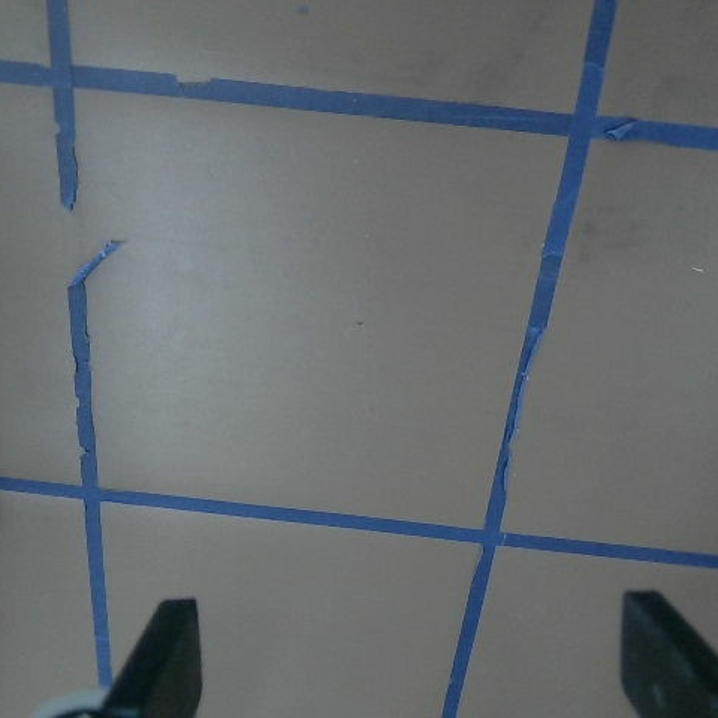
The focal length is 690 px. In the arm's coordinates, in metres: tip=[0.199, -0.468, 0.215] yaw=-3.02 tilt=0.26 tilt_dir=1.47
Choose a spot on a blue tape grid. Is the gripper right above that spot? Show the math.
Blue tape grid: at (63, 75)
Where the gripper would land: (402, 325)
Gap right in the image ≈ -0.157 m
Gap up in the image ≈ 0.127 m
Image right, in the arm's axes = (cos(yaw), sin(yaw)) = (cos(-3.02), sin(-3.02)) = (-0.993, -0.121)
Image up, in the arm's axes = (-sin(yaw), cos(yaw)) = (0.121, -0.993)
Move = gap right · image right + gap up · image up = -0.157 · (-0.993, -0.121) + 0.127 · (0.121, -0.993) = (0.171, -0.107) m
New position = tip + move = (0.199, -0.468) + (0.171, -0.107) = (0.370, -0.575) m
Distance to move = √(0.171² + (-0.107)²) = 0.202 m
Lined up (within 0.02 m)? 0.202 ≥ 0.02, so no
